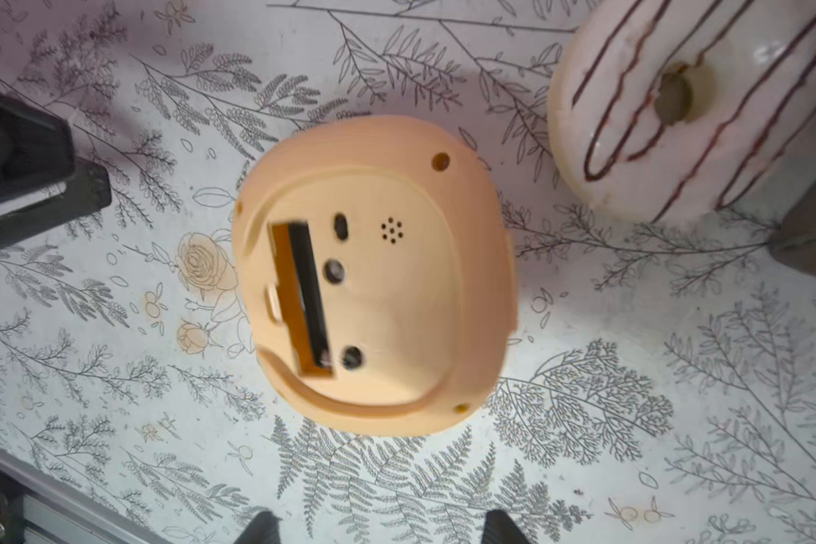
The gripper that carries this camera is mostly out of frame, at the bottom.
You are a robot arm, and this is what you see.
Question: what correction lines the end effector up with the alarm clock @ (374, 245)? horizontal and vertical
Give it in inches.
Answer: Jog 0.1 inches to the left and 2.2 inches up.

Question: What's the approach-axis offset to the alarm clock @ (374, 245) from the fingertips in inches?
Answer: Approximately 1.7 inches.

